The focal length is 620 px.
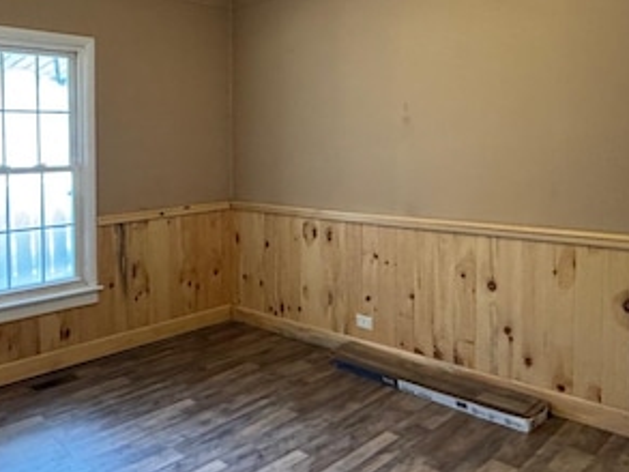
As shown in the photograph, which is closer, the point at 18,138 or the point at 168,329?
the point at 18,138

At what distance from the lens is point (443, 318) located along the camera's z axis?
12.4 feet

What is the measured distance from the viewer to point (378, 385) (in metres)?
3.81

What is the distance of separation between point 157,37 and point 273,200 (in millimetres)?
1482

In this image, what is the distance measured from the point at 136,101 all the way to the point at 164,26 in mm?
606

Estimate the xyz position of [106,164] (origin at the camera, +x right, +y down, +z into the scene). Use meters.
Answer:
(-1.43, -0.51, 4.16)

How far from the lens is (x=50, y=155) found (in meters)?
3.89

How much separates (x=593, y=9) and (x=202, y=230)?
10.2 ft

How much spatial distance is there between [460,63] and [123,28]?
2292 mm

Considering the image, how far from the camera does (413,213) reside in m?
3.87

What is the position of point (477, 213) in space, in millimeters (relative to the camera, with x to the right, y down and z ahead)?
(926, -149, 3567)

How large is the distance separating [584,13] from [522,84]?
0.46 m

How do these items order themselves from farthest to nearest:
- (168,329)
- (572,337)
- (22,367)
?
(168,329), (22,367), (572,337)

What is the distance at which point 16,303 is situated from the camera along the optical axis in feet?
12.4

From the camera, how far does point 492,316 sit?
11.7 feet

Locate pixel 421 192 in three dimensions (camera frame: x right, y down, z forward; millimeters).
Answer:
(652, -290, 3803)

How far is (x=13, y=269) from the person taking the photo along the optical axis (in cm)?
383

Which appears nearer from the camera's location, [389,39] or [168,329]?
[389,39]

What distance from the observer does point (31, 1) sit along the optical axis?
3618 mm

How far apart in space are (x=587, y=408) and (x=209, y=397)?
1999 mm

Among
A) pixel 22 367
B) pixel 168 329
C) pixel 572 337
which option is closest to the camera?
pixel 572 337

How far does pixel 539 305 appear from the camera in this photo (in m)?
3.38

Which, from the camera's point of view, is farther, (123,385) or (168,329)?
(168,329)
